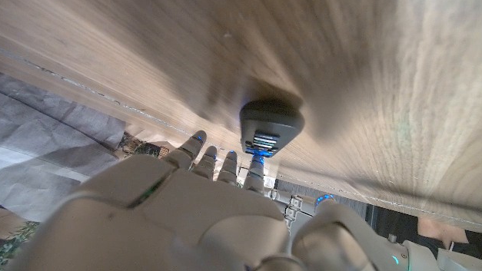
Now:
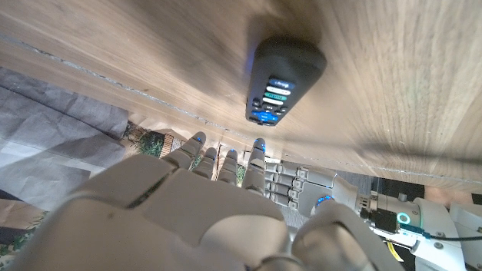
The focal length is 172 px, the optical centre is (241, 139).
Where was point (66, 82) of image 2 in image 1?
[65, 93]
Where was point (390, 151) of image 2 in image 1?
[381, 187]
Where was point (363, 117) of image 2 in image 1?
[352, 158]
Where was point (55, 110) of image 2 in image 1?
[52, 118]
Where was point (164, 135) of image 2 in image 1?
[159, 148]
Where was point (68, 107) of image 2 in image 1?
[65, 115]
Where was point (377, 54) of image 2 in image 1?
[360, 116]
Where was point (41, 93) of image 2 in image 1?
[40, 100]
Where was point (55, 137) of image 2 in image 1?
[49, 144]
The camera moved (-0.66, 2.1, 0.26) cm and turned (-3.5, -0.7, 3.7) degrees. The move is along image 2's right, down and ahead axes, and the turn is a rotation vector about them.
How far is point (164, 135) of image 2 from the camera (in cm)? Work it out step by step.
Match in image 1: (159, 148)
Lens distortion: small
Without the rotation = (159, 148) rotated by (3.5, 0.7, -3.7) degrees = (162, 143)
Parallax in y = 143 - 135 = 8 px, too small to triangulate
Estimated depth: about 57.0 cm
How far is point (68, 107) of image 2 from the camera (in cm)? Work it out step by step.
Match in image 1: (65, 115)
Lens distortion: small
Without the rotation = (65, 115) rotated by (3.5, 0.7, -3.7) degrees = (66, 116)
Parallax in y = 116 - 107 = 9 px, too small to triangulate
Estimated depth: about 42.4 cm
